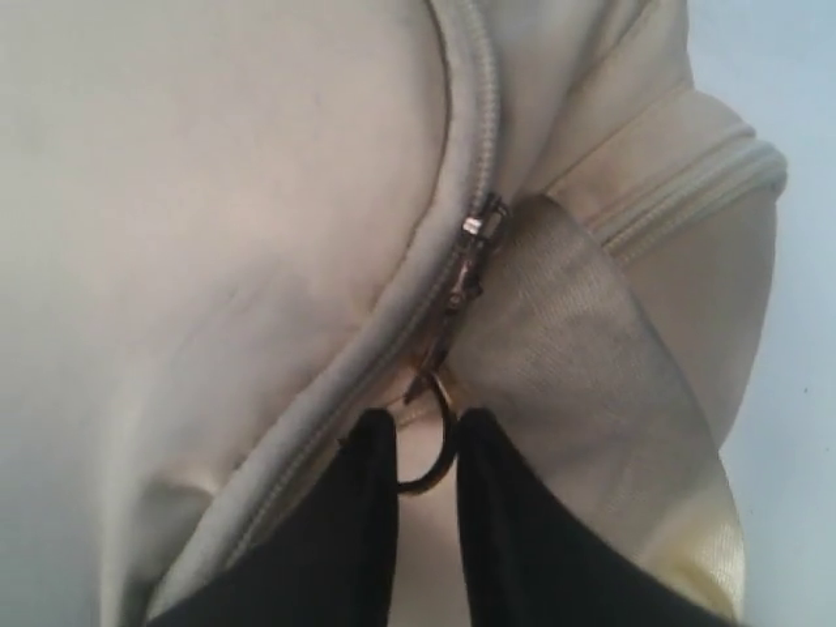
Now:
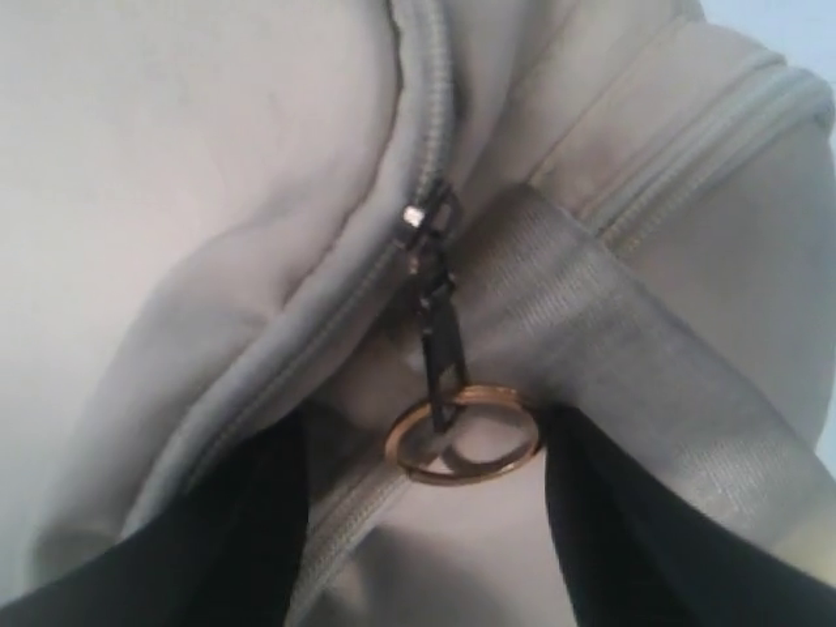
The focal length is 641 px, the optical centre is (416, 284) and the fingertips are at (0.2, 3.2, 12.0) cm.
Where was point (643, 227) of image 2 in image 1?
[634, 248]
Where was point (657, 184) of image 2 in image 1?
[650, 215]
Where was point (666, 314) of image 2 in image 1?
[645, 319]
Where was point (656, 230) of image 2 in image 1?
[644, 251]
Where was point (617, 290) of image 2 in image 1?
[613, 292]
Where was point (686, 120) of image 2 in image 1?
[677, 168]
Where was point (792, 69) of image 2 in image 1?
[759, 143]
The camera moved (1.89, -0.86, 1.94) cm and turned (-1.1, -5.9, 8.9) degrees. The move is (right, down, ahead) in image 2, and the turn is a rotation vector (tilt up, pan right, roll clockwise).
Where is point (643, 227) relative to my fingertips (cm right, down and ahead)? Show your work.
In image 1: (634, 248)
Lens distortion: small
Without the rotation = (634, 248) rotated by (1.1, 5.9, -8.9) degrees = (701, 194)
Parallax in x = 701 − 643 = 58 px
Pixels from centre = 701 − 416 = 285 px
Depth = (focal length × move right − pixels from centre × move ahead) ÷ parallax = (641 × 1.89 − 285 × 1.94) ÷ 58 = (1211.49 − 552.9) ÷ 58 = 658.59 ÷ 58 = 11.4 cm
Right of the camera = (x − centre x) × depth ÷ focal length = (643 − 416) × 11.4 ÷ 641 = 4.0 cm
Down from the camera = (y − centre y) × depth ÷ focal length = (227 − 284) × 11.4 ÷ 641 = -1.0 cm
From the fingertips = (right, down, depth) − fingertips = (4.0, -1.0, 11.4) − (0.2, 3.2, 12.0) = (3.8, -4.2, -0.6) cm
Would closing now pinch that exact spot? no
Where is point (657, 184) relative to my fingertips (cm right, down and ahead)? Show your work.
In image 1: (650, 215)
Lens distortion: small
Without the rotation = (650, 215) rotated by (1.1, 5.9, -8.9) degrees = (713, 157)
Parallax in x = 713 − 657 = 56 px
Pixels from centre = 713 − 416 = 297 px
Depth = (focal length × move right − pixels from centre × move ahead) ÷ parallax = (641 × 1.89 − 297 × 1.94) ÷ 56 = (1211.49 − 576.18) ÷ 56 = 635.31 ÷ 56 = 11.3 cm
Right of the camera = (x − centre x) × depth ÷ focal length = (657 − 416) × 11.3 ÷ 641 = 4.2 cm
Down from the camera = (y − centre y) × depth ÷ focal length = (184 − 284) × 11.3 ÷ 641 = -1.8 cm
From the fingertips = (right, down, depth) − fingertips = (4.2, -1.8, 11.3) − (0.2, 3.2, 12.0) = (4.0, -5.0, -0.7) cm
Would closing now pinch that exact spot? no
